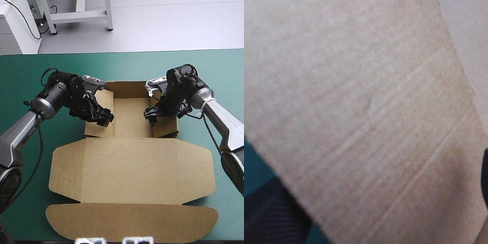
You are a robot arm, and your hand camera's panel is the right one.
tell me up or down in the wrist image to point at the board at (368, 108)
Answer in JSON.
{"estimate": "up"}
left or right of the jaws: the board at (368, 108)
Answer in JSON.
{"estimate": "left"}
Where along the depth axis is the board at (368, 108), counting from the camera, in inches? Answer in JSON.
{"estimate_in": 3.8}
